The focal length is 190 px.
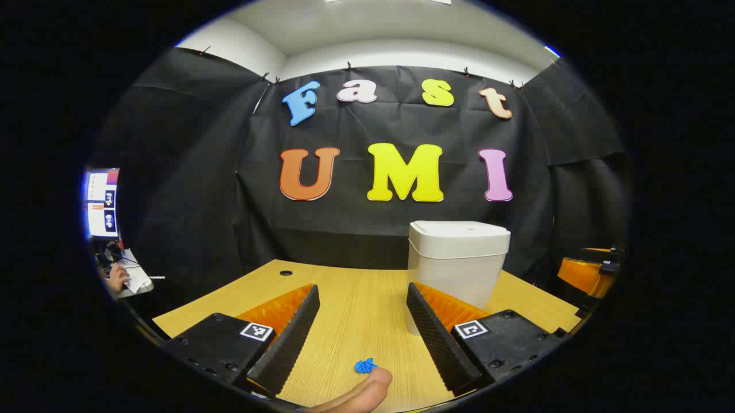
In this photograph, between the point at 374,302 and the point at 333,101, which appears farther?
the point at 333,101

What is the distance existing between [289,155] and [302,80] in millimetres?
628

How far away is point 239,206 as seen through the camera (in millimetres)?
796

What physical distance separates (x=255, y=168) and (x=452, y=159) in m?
0.997

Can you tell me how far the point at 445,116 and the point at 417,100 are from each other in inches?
7.11

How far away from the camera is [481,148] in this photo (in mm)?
781

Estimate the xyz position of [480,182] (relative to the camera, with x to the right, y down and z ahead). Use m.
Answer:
(0.581, -0.163, 0.794)

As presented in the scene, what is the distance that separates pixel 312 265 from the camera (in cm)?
74.8

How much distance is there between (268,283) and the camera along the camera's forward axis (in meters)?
0.516

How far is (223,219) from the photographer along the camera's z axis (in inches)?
29.28

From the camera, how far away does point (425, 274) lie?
0.887 feet

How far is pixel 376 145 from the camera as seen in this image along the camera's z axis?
0.797 meters

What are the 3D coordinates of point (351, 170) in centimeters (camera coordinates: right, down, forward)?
(-6.8, -20.8, 79.9)

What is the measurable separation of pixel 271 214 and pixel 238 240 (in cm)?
28.1

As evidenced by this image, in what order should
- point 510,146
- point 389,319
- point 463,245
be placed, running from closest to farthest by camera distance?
1. point 463,245
2. point 389,319
3. point 510,146

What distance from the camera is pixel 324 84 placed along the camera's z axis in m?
0.815

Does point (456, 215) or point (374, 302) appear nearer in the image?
point (374, 302)
